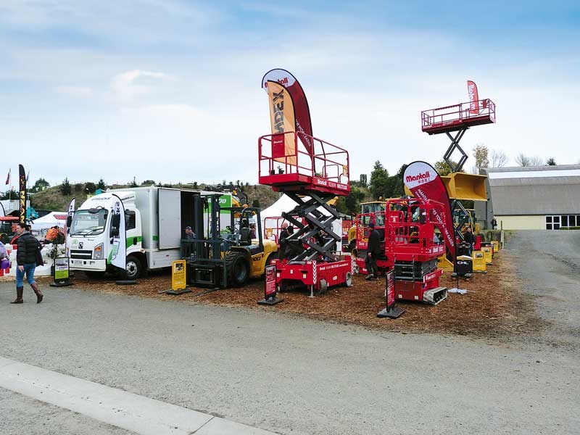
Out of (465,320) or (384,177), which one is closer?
(465,320)

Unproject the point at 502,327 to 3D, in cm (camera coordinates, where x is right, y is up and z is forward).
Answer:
(388, -201, 783)

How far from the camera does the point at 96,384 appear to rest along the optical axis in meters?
5.05

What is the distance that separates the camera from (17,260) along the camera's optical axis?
33.7 ft

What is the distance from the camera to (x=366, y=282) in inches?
546

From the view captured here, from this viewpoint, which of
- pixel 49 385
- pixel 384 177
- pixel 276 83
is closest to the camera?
pixel 49 385

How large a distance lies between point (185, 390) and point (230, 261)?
25.8 feet

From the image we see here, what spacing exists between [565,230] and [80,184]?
6756 cm

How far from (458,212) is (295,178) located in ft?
49.8

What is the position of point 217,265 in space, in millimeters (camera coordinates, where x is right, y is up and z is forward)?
(-2125, -1420, 12609)

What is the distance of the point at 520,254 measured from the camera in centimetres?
2597

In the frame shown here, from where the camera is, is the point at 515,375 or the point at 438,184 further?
the point at 438,184

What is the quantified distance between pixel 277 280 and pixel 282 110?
466 centimetres

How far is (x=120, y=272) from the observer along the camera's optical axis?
45.9 feet

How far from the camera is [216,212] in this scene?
13266 mm

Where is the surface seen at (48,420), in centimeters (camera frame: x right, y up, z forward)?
(-235, -197, 416)

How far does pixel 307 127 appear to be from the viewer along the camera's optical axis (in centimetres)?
1221

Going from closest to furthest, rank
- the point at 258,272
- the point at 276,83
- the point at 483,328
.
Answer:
the point at 483,328, the point at 276,83, the point at 258,272

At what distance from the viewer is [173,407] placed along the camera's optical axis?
442 centimetres

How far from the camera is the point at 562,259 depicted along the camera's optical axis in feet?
71.1

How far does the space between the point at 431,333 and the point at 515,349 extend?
1404 mm

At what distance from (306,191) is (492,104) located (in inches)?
675

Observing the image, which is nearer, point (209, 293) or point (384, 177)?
point (209, 293)
